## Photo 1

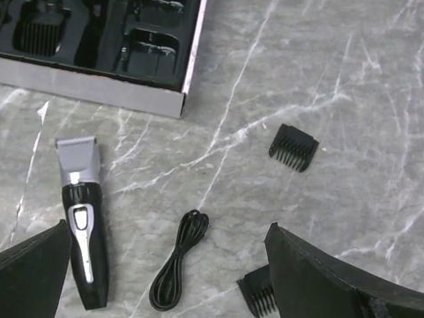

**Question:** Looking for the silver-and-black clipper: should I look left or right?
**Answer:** left

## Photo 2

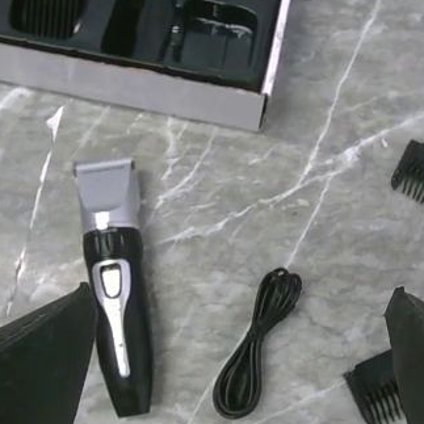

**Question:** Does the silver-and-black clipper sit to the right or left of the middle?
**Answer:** left

